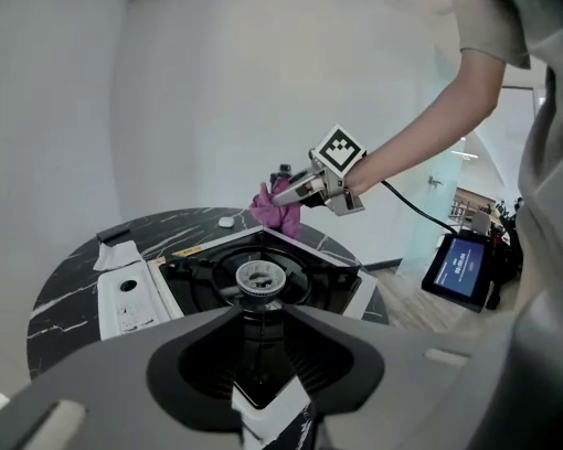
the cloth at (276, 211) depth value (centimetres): 34.8
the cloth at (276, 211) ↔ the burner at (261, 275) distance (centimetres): 15.5
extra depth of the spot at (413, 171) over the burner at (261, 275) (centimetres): 104.1
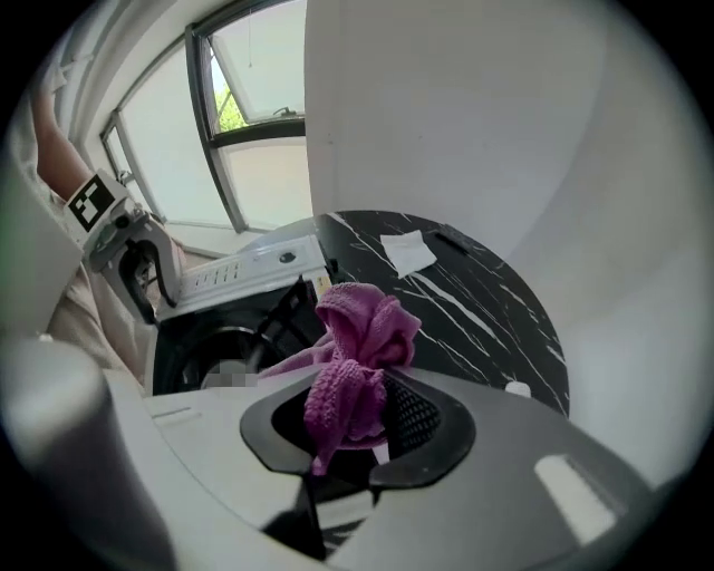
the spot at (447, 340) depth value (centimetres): 24.3
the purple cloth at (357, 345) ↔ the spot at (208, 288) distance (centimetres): 21.0
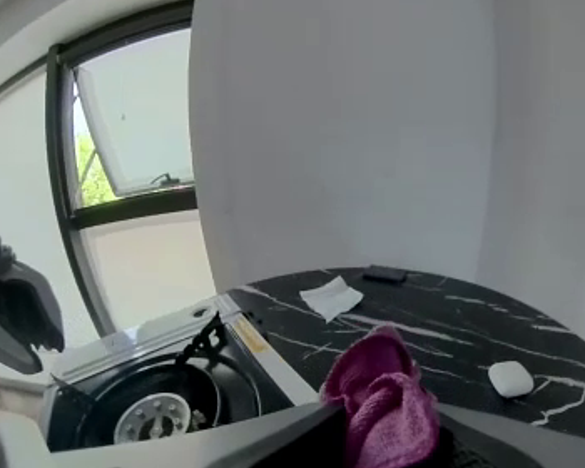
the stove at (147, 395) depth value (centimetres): 20.1
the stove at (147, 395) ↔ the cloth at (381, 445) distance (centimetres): 22.7
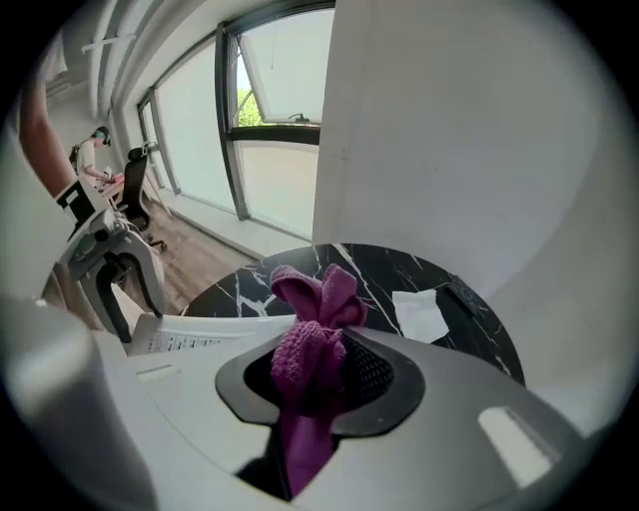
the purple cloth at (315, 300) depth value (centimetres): 11.2
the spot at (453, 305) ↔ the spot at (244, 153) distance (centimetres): 148.5
